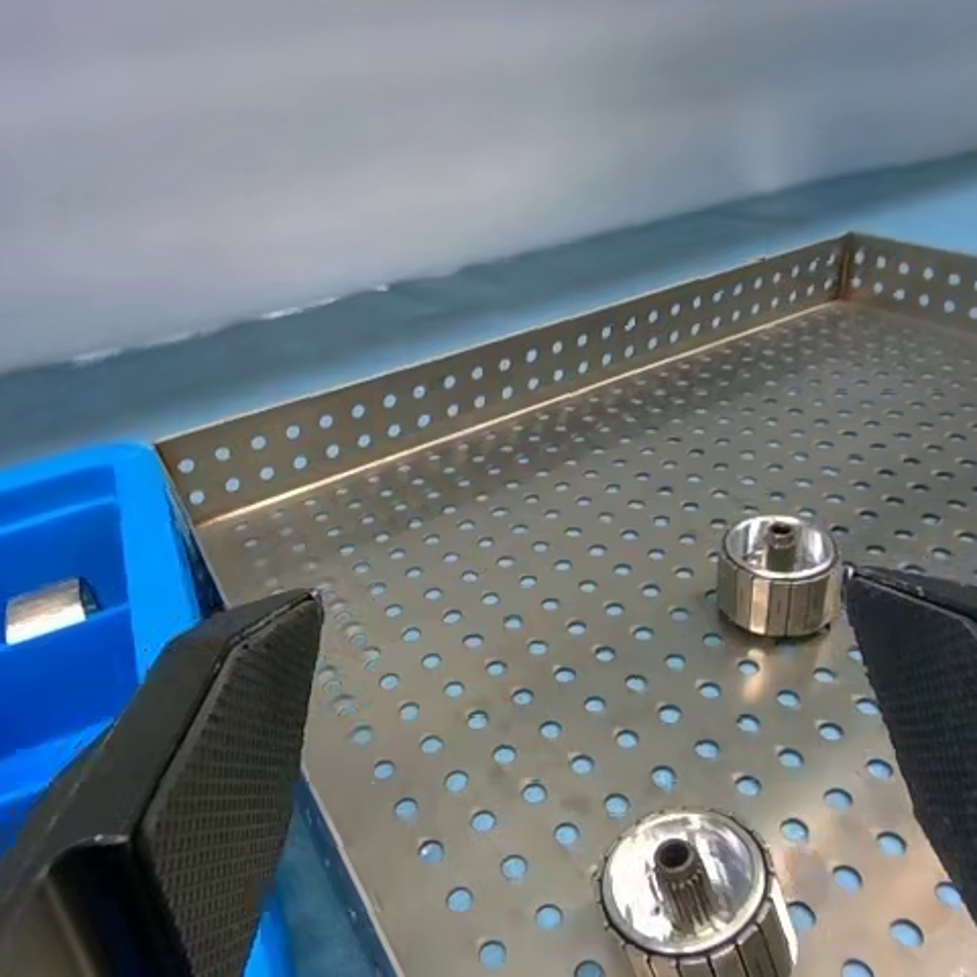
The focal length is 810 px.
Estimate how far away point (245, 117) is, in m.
0.461
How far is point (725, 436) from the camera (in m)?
0.346
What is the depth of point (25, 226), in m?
0.440
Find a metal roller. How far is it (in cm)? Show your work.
Pixel: (778, 568)
Edge pixels: (779, 515), (779, 636)
Size in pixels = 636 - 515 = 121 px
Physical size ≈ 3.8 cm
Distance = focal length × physical size / size in pixels = 810 × 3.8 / 121 = 25.4 cm
